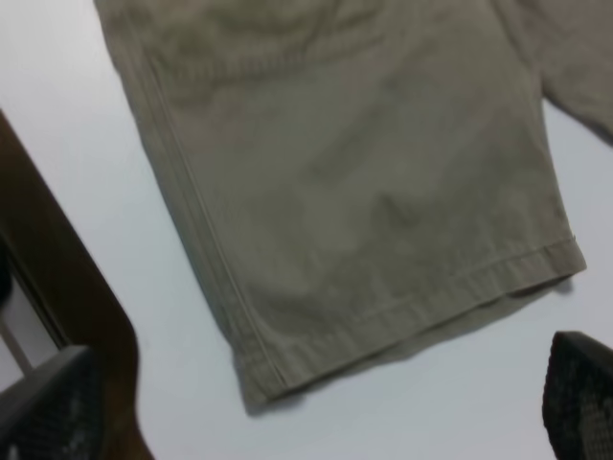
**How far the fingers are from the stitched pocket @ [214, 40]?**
26.6cm

